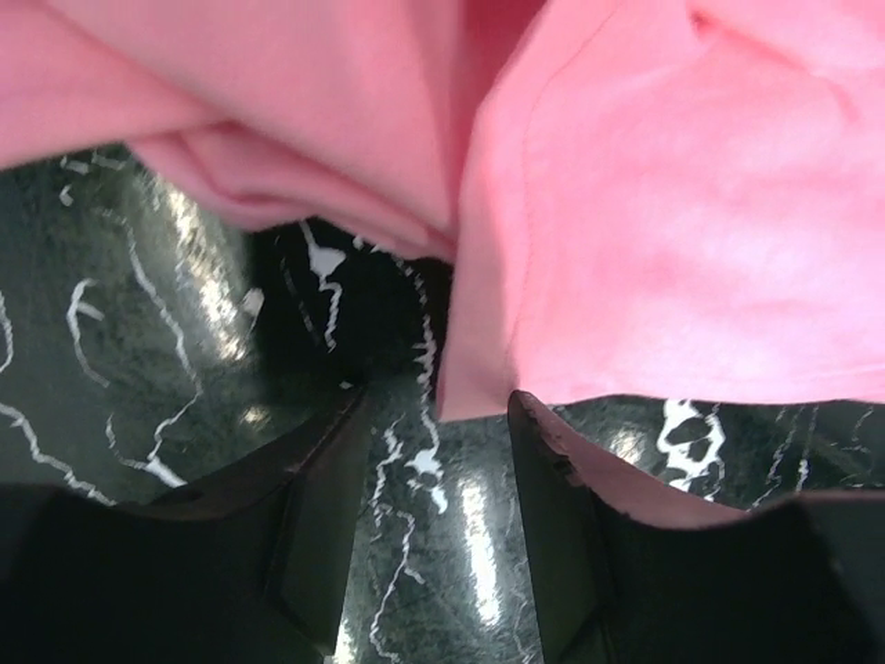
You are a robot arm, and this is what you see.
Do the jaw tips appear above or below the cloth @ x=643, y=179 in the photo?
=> The jaw tips appear below the cloth @ x=643, y=179 in the photo.
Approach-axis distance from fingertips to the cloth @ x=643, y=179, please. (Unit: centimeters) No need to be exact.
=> The forward offset of the cloth from the gripper's fingertips along the gripper's axis is 4 cm.
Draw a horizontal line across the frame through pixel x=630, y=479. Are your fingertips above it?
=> Yes.
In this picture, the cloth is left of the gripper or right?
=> To reach the cloth, the hand has to go right.
